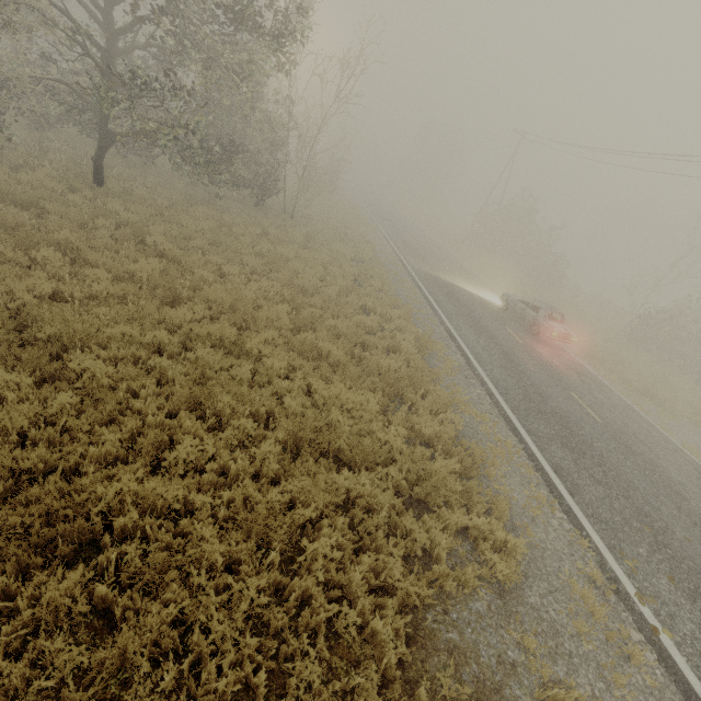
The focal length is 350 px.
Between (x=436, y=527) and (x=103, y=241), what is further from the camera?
(x=103, y=241)

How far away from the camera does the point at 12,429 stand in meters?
4.46

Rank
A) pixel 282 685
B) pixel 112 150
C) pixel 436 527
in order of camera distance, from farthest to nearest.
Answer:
pixel 112 150 > pixel 436 527 > pixel 282 685

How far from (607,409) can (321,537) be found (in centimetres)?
1201

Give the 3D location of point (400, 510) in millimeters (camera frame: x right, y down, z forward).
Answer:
(829, 2668, 5828)

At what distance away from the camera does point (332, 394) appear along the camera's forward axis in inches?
282

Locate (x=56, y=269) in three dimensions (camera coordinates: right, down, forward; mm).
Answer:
(-6545, -1792, 7801)

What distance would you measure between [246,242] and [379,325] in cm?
672

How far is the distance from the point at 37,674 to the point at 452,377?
32.0ft

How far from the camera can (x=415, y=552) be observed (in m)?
5.31

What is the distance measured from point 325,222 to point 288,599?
22.4 m

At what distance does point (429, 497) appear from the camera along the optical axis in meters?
6.02

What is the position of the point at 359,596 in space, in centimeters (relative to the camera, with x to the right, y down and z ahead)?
(12, 307, 438)

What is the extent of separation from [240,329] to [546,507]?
310 inches

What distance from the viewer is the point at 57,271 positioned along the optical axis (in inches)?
308

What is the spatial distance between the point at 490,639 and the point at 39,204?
1509cm

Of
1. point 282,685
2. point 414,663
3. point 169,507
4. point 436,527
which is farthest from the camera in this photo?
point 436,527

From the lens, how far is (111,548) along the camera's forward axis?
3.83 m

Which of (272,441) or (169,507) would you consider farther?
(272,441)

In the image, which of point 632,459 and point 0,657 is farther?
point 632,459

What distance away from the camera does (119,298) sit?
7.88m

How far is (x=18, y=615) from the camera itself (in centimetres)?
335
